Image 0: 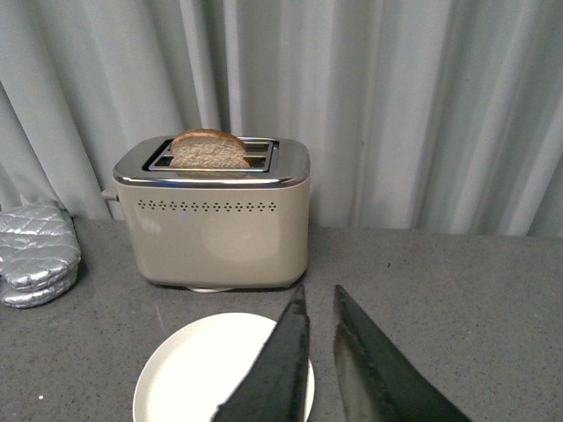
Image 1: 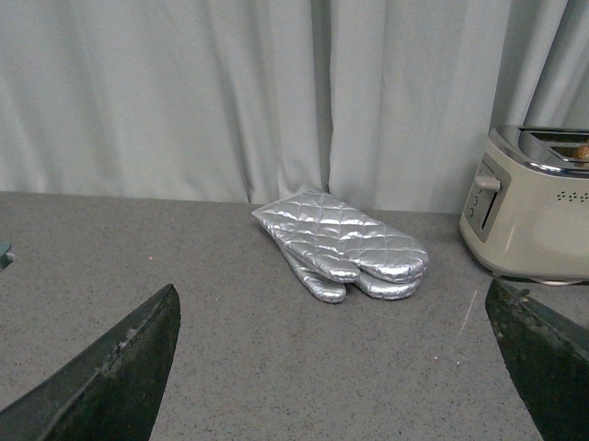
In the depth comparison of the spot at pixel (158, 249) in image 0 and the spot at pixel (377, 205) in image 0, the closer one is the spot at pixel (158, 249) in image 0.
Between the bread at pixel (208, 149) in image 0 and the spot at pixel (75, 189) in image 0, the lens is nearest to the bread at pixel (208, 149) in image 0.
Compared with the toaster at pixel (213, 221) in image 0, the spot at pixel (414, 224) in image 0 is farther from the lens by 23.5 centimetres.
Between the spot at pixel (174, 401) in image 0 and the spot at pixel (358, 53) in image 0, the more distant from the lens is the spot at pixel (358, 53) in image 0.
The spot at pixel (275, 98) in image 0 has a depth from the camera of 60.3 centimetres.
